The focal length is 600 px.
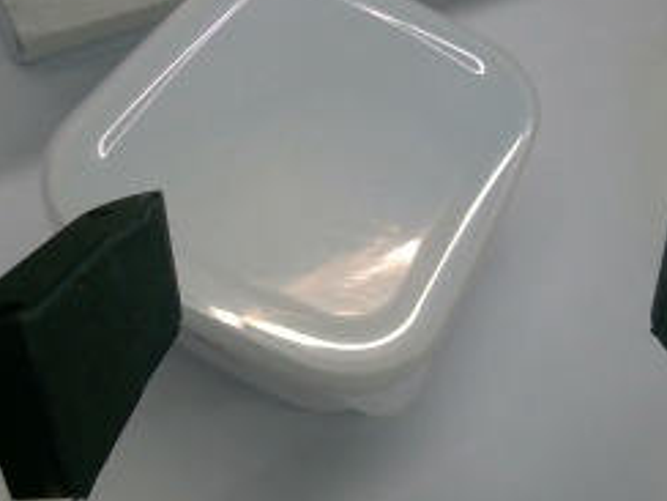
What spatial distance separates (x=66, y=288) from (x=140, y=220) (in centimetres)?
2.0

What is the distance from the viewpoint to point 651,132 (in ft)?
0.867

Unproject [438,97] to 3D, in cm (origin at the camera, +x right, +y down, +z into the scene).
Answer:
(3.2, -4.6, 17.5)

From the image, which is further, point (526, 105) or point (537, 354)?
point (537, 354)

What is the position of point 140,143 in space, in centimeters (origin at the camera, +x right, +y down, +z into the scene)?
(-5.0, -2.8, 15.9)

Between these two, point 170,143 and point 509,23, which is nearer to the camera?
point 170,143

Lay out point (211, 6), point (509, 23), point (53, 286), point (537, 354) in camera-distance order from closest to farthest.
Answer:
point (53, 286), point (211, 6), point (537, 354), point (509, 23)

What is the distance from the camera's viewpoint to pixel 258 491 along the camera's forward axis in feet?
0.597

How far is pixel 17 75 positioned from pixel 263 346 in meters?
0.172

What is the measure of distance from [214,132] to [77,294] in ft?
0.304

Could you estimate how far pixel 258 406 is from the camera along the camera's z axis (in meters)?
0.193

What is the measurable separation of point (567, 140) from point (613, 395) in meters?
0.113

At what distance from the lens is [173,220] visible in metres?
0.150

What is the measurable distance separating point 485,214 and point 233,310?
0.071 meters

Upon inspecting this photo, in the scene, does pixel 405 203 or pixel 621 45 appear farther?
pixel 621 45

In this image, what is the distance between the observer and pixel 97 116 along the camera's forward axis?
0.161 metres

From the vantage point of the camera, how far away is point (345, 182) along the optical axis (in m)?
0.159

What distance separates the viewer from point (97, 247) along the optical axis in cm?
8.4

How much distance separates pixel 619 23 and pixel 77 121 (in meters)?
0.267

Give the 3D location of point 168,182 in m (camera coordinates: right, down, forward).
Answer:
(-0.042, -0.018, 0.154)

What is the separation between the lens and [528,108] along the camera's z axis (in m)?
0.178

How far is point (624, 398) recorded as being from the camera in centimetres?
20.7

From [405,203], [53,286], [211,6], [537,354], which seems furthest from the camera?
[537,354]
